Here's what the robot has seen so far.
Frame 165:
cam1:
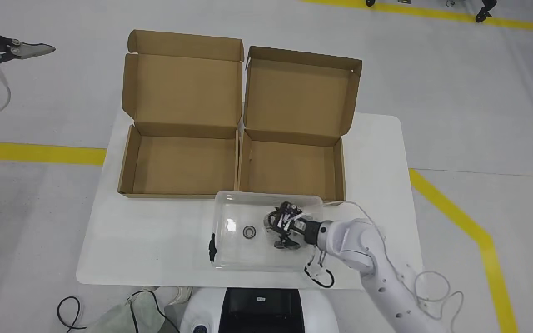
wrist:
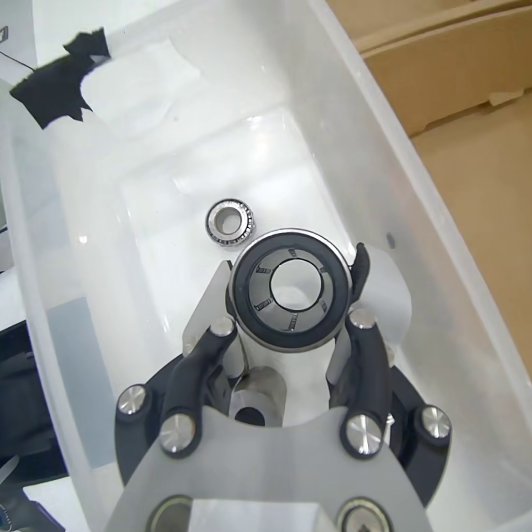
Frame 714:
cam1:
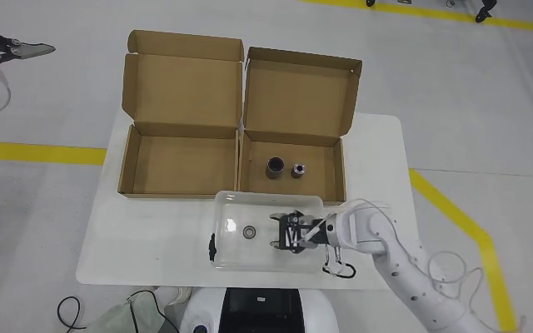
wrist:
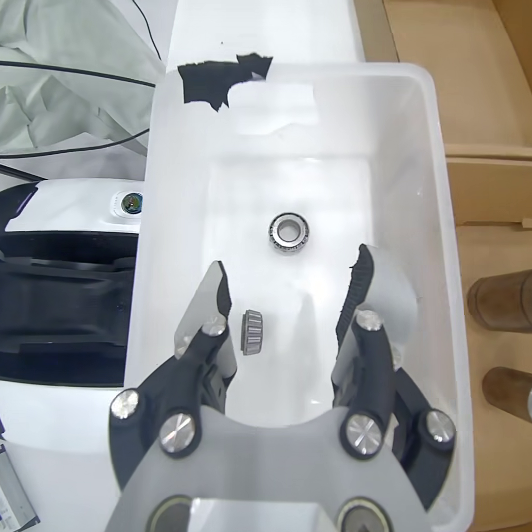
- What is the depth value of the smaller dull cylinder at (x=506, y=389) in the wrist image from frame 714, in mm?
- I'd say 187 mm.
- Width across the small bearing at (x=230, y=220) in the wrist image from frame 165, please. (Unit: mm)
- About 37 mm.
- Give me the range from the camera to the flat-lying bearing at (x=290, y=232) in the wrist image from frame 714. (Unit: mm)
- Estimated at 236 mm.
